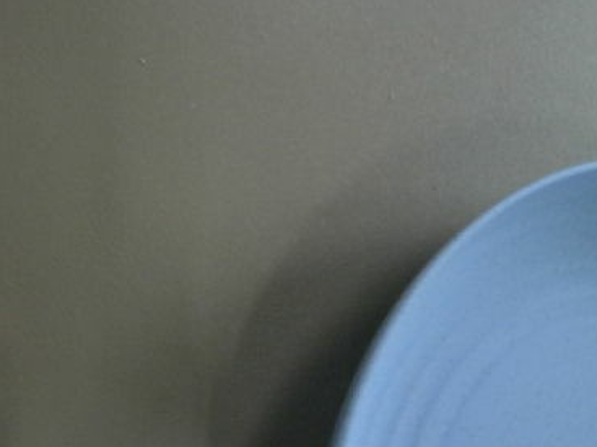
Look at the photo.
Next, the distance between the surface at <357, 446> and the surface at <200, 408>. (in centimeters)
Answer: It's about 4.1 cm.
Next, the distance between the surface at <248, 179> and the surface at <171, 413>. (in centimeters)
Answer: It's about 6.3 cm.
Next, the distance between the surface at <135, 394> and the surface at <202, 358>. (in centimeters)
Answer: It's about 1.9 cm.
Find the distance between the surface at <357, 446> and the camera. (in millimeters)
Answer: Depth: 196 mm.
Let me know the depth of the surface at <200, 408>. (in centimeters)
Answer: 19.1 cm or so.
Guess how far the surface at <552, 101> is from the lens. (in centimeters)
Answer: The camera is 24.7 cm from the surface at <552, 101>.
